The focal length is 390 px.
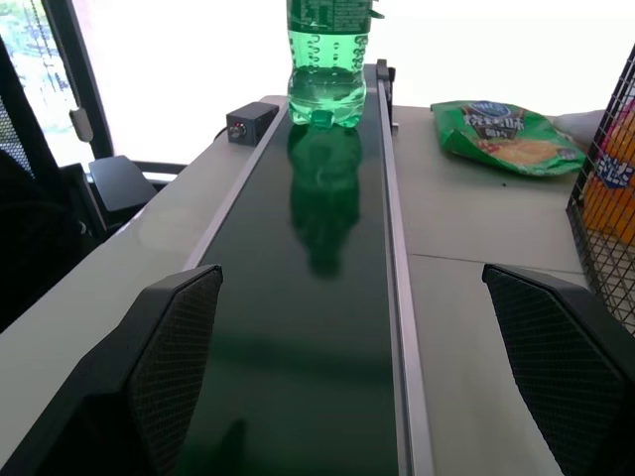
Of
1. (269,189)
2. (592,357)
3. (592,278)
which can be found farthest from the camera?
(592,278)

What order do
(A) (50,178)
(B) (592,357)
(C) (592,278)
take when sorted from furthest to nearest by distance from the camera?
1. (A) (50,178)
2. (C) (592,278)
3. (B) (592,357)

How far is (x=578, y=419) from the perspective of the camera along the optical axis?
65 mm

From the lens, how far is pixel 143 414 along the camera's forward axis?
6.0cm

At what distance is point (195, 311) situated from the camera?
8.3 centimetres

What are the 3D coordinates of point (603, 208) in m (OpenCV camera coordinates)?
(0.230, -0.025, 0.308)

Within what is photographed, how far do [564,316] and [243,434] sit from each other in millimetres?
81

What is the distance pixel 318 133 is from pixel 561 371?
25.7 centimetres

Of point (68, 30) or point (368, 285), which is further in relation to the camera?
point (68, 30)

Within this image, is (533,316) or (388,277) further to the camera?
(388,277)

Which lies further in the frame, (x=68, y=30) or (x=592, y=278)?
(x=68, y=30)

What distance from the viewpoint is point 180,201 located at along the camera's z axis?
350 millimetres

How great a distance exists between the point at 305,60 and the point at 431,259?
0.172m

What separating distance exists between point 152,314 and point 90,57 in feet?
3.418

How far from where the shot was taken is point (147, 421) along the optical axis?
6.1 cm

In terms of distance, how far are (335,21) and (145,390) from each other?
262mm

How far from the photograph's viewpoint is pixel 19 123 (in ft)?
2.284

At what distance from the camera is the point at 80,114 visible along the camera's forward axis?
3.061 feet

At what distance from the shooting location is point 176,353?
0.071 meters

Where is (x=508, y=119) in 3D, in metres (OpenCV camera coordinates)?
(0.241, -0.152, 0.485)

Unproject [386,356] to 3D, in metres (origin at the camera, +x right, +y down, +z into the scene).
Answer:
(0.024, 0.039, 0.132)

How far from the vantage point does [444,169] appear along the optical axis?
0.422 metres
